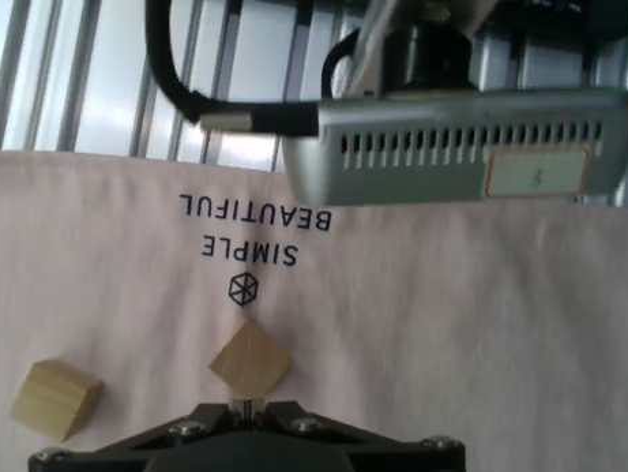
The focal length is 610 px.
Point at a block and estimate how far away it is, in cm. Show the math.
Pixel: (59, 390)
Edge pixels: (24, 384), (89, 415)
Size in pixels = sqrt((89 - 24)^2 + (415 - 384)^2) = 72 px
True size: about 3.6 cm
Depth = focal length * true size / size in pixels = 610 * 3.6 / 72 = 30.5 cm
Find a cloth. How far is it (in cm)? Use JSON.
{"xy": [477, 322], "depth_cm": 32.5}
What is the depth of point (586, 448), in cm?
31.8
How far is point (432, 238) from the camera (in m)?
0.329
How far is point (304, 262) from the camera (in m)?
0.332
